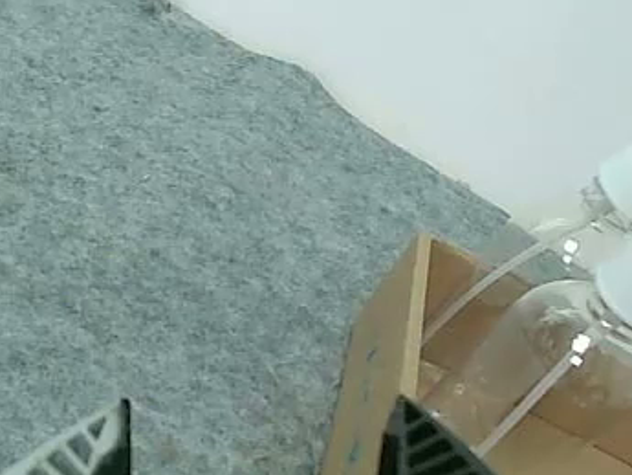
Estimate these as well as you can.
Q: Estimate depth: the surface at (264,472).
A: approx. 290mm
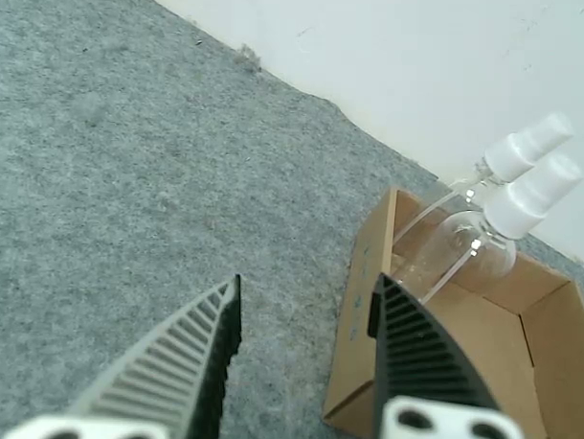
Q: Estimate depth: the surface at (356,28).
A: approx. 469mm
